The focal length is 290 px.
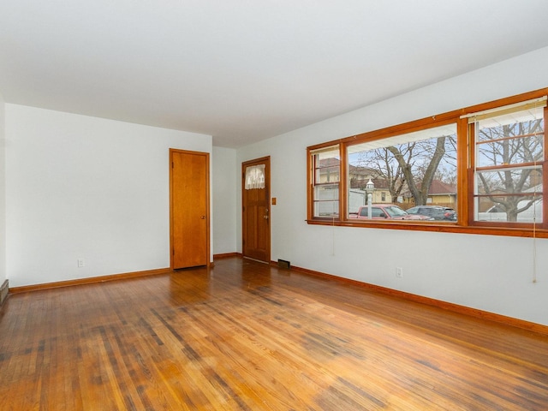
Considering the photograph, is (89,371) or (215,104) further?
(215,104)

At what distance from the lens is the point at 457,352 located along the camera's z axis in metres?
2.29

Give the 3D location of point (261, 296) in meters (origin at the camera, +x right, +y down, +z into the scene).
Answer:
(-0.16, 1.19, 3.75)

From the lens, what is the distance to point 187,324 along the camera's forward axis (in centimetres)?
288

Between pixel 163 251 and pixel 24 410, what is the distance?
357 cm

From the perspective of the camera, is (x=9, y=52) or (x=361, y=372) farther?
(x=9, y=52)

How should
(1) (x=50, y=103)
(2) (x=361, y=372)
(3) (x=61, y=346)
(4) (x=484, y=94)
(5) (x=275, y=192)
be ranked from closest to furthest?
(2) (x=361, y=372) → (3) (x=61, y=346) → (4) (x=484, y=94) → (1) (x=50, y=103) → (5) (x=275, y=192)

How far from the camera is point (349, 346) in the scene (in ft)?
7.89

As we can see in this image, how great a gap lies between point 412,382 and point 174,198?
4531 millimetres

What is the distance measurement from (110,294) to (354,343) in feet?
10.5

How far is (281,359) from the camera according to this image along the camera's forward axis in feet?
7.25

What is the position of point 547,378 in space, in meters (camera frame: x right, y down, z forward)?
(1.84, 1.16, 1.94)

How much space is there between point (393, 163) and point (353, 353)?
8.41 ft

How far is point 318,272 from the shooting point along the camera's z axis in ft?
15.8

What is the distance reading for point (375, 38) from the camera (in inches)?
95.9

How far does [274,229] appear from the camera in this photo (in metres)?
5.80

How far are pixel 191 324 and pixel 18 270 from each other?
295 cm

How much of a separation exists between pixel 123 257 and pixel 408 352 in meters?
4.34

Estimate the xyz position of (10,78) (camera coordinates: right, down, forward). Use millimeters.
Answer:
(-2855, -1379, 3123)

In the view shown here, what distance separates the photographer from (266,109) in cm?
417

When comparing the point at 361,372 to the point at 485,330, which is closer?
the point at 361,372

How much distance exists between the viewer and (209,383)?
1.91 m

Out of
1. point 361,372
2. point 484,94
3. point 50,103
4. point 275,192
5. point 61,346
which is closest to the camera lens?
point 361,372
